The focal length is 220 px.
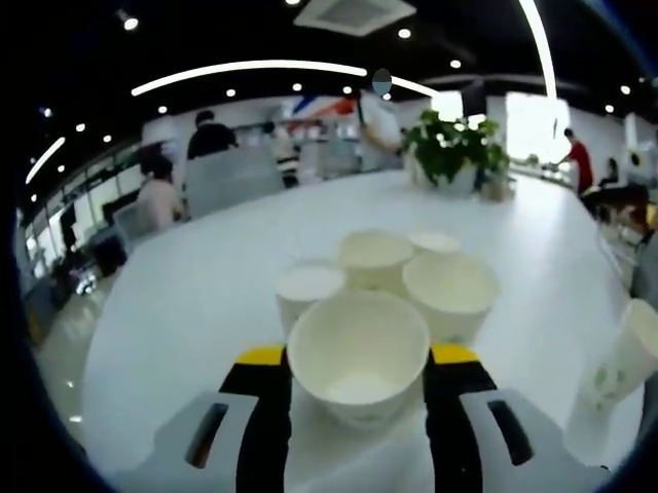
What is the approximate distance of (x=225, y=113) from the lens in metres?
3.288

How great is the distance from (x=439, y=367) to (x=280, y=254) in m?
0.348

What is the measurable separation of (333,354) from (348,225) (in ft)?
1.274

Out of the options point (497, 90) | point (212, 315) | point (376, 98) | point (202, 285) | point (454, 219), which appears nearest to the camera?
point (212, 315)

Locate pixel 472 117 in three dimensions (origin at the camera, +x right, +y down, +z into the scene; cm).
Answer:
(115.7, -127.9, 155.0)

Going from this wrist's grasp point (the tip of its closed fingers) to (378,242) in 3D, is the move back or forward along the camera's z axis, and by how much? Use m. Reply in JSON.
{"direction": "forward", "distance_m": 0.074}

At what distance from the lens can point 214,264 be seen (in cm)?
36.7

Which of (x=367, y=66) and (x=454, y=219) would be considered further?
(x=367, y=66)

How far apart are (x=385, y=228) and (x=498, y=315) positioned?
29.0 cm

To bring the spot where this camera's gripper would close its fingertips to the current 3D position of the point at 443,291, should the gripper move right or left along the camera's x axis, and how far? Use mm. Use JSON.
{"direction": "right", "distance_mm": 64}

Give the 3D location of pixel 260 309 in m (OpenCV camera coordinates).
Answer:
(-0.111, 0.071, 0.250)

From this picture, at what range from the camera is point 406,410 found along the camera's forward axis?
13.1 centimetres

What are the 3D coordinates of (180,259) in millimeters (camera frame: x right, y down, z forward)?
(-399, 16, 403)

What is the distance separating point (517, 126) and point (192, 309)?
219.35 inches

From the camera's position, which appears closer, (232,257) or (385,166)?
(232,257)

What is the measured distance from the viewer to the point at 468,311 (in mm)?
115

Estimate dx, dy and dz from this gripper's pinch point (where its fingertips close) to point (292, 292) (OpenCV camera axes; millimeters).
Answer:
(-36, -24, 19)

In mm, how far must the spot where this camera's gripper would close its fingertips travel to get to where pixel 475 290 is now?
94

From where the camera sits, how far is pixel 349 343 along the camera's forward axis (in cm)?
11.7

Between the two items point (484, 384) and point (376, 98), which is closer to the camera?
point (484, 384)

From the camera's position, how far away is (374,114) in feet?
4.045

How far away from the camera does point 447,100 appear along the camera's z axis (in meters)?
4.151

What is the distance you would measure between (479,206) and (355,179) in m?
0.659

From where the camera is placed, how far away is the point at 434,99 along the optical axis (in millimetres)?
4359

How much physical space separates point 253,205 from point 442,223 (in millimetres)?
664

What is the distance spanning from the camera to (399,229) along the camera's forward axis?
44.0 centimetres

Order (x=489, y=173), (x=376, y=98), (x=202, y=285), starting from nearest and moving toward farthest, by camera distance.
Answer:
(x=202, y=285) → (x=489, y=173) → (x=376, y=98)
